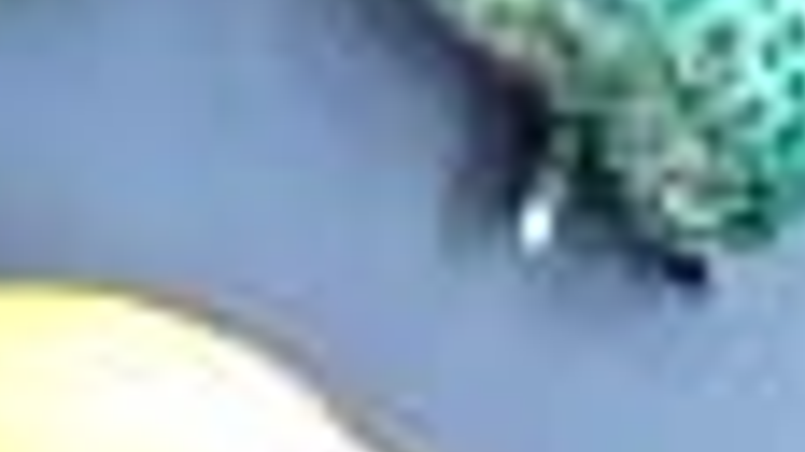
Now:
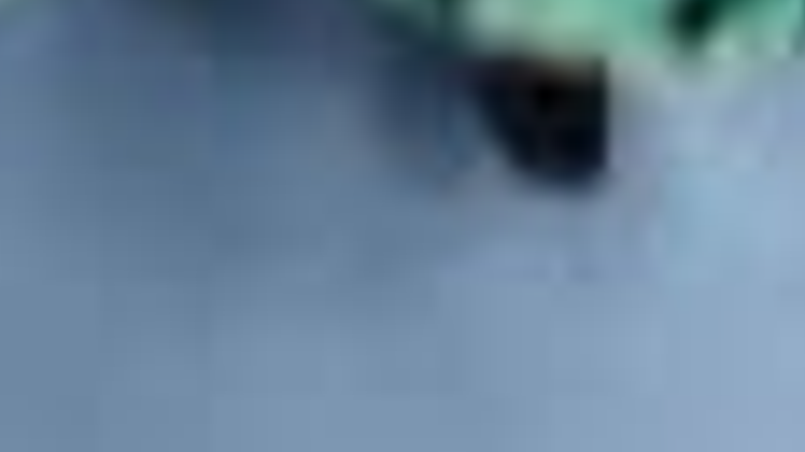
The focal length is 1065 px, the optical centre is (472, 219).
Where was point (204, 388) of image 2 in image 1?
[579, 374]
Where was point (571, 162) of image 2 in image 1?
[695, 286]
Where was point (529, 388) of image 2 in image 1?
[674, 369]
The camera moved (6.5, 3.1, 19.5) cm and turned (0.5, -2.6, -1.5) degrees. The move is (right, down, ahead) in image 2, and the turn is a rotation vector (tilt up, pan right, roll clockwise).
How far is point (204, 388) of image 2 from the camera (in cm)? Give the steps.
In image 1: (579, 374)
Lens distortion: small
Without the rotation = (579, 374) rotated by (-0.5, 2.6, 1.5) degrees = (624, 388)
Disparity in x = 624 - 204 = 420 px
Pixels from centre = 624 - 472 = 152 px
Depth = (focal length × move right - pixels from centre × move ahead) / disparity = (1065 × 6.5 - 152 × 19.5) / 420 = (6922.5 - 2964) / 420 = 3958.5 / 420 = 9.4 cm
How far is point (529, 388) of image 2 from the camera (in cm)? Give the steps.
In image 1: (674, 369)
Lens distortion: small
Without the rotation = (674, 369) rotated by (-0.5, 2.6, 1.5) degrees = (721, 386)
Disparity in x = 721 - 529 = 192 px
Pixels from centre = 721 - 472 = 249 px
Depth = (focal length × move right - pixels from centre × move ahead) / disparity = (1065 × 6.5 - 249 × 19.5) / 192 = (6922.5 - 4855.5) / 192 = 2067 / 192 = 10.8 cm
